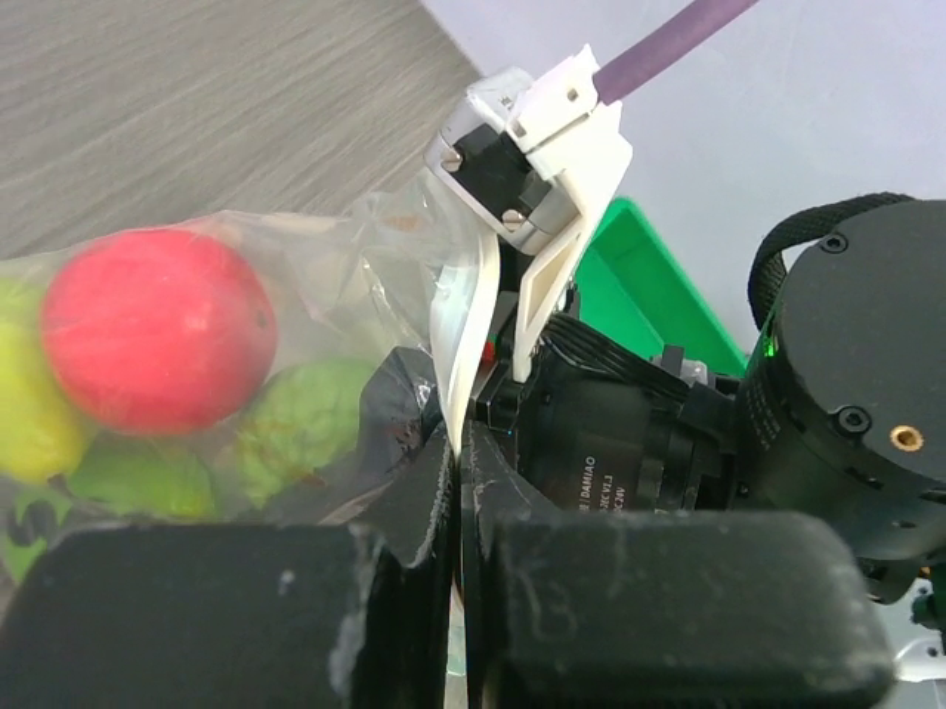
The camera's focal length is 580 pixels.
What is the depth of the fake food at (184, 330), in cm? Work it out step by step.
Actual span ~ 8.7 cm
Opposite edges: (42, 330), (275, 330)
Span in the image = 275 - 42 = 233 px
Distance from the camera = focal length * actual span / span in the image = 580 * 8.7 / 233 = 21.7 cm
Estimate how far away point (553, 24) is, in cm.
54.4
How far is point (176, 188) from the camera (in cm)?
36.6
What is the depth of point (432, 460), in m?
0.113
